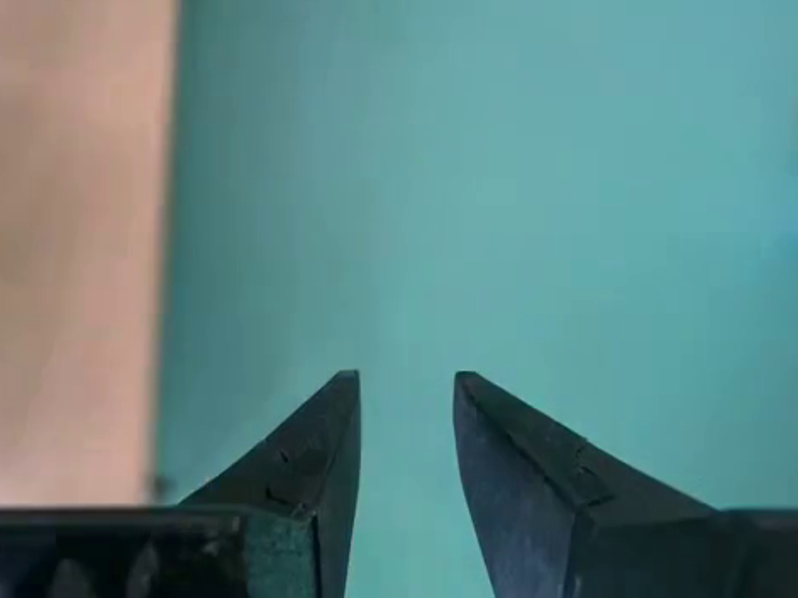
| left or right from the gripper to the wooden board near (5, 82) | Left |
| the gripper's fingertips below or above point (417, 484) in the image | Above |
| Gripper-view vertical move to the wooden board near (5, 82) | Up |
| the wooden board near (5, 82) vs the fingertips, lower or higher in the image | Higher |
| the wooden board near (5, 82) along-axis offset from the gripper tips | 0.125m |
